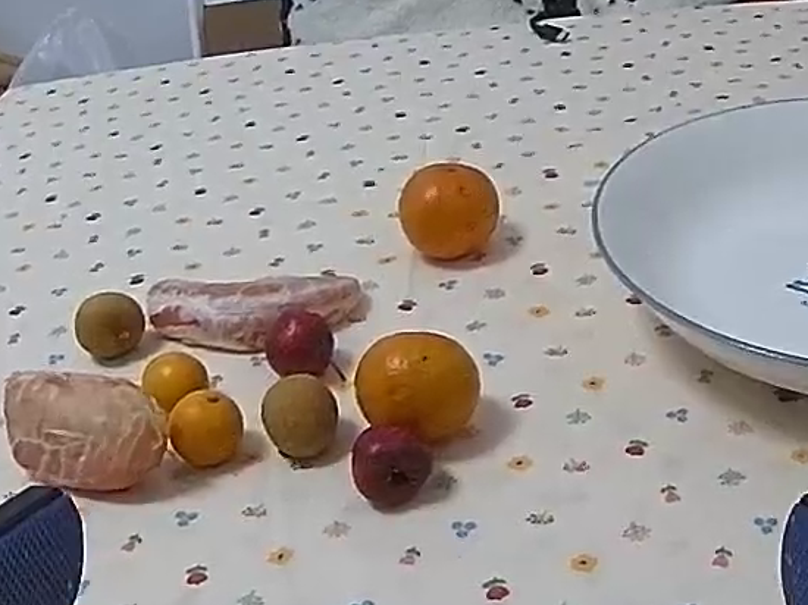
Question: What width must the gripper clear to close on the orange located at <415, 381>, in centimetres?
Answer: 4.1 cm.

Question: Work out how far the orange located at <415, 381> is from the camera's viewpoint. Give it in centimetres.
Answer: 33.6 cm.

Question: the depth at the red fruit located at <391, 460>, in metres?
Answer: 0.321 m.

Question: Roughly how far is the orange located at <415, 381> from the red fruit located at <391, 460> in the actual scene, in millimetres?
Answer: 27 mm.

